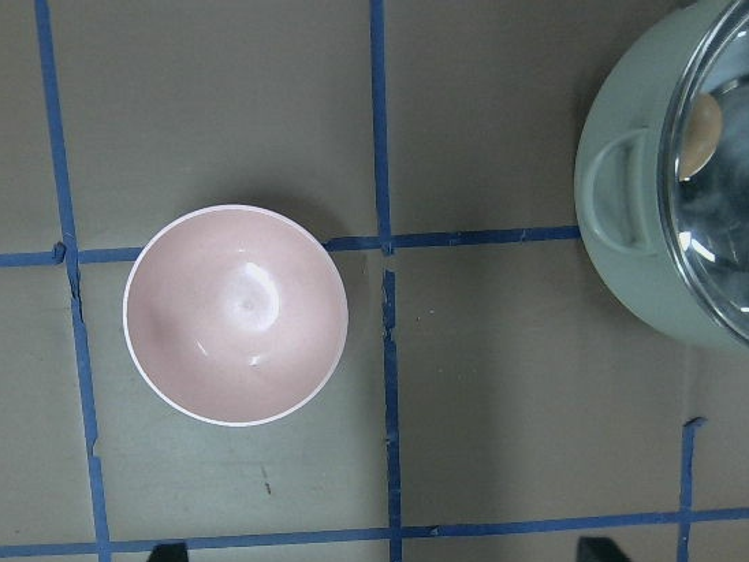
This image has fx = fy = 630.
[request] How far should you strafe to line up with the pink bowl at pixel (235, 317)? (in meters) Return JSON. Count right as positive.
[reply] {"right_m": -0.084}
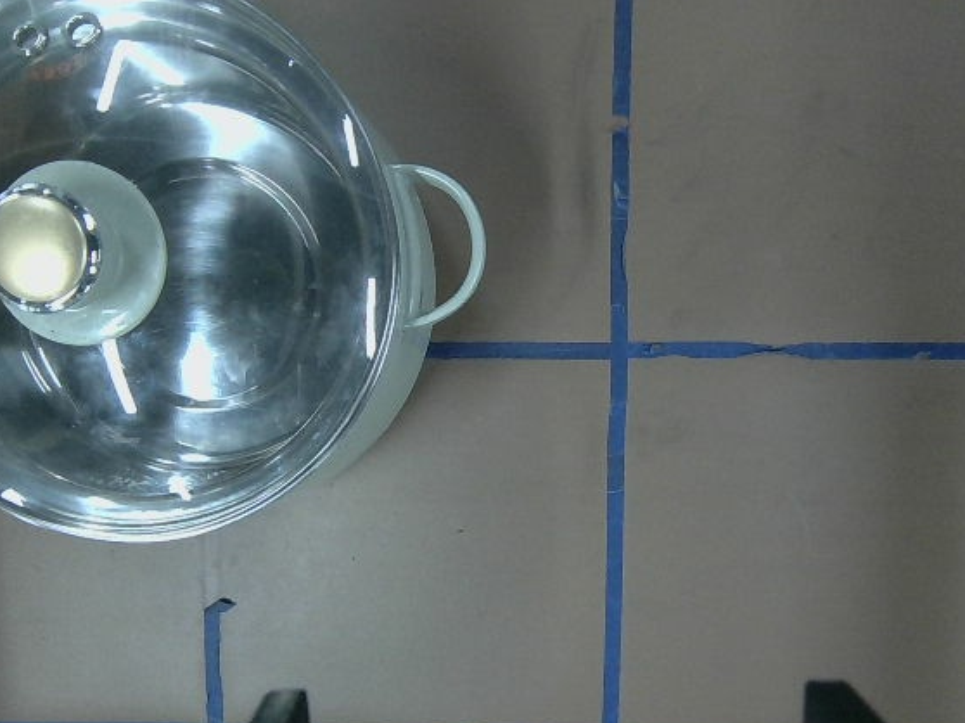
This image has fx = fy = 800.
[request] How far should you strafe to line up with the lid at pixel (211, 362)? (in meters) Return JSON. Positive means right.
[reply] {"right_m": -0.148}
